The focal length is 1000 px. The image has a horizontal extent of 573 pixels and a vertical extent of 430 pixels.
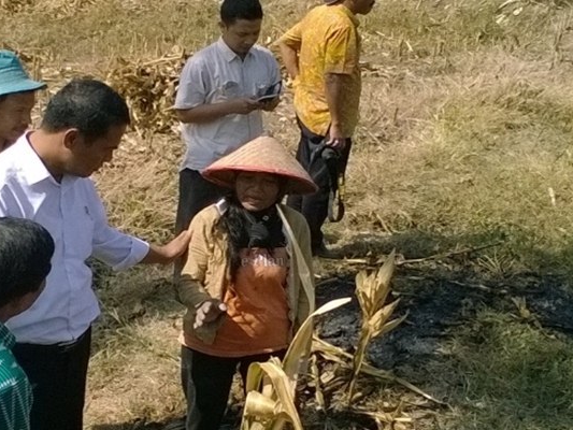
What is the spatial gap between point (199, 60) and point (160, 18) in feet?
17.9

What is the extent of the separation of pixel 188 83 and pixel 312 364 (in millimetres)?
1214

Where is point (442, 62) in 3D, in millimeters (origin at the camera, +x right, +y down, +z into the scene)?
(1228, -1199, 7896)

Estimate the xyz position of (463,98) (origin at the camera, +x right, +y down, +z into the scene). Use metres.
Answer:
(1.25, -0.82, 7.09)

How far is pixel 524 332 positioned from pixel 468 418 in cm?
65

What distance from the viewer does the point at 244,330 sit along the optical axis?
3077mm

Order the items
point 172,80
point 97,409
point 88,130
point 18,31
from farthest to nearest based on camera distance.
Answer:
point 18,31
point 172,80
point 97,409
point 88,130

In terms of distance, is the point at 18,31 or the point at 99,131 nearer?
the point at 99,131

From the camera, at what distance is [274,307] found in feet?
10.1

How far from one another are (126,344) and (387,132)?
10.0ft

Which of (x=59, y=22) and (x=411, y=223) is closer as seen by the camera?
(x=411, y=223)

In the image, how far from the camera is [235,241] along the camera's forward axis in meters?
3.04

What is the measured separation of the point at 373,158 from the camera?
6471 millimetres

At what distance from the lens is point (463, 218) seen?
5.48 m

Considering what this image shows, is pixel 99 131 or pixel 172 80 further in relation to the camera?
pixel 172 80

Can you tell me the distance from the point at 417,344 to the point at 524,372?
0.44 meters

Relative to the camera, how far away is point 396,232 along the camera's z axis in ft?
17.8

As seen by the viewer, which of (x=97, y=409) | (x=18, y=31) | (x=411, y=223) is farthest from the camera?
(x=18, y=31)

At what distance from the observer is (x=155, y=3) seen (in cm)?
982

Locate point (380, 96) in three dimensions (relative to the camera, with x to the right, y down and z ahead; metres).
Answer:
(0.69, -0.87, 7.34)

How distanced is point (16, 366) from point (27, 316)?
0.68 metres

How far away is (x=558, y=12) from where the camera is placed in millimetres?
8673

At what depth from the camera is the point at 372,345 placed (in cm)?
411
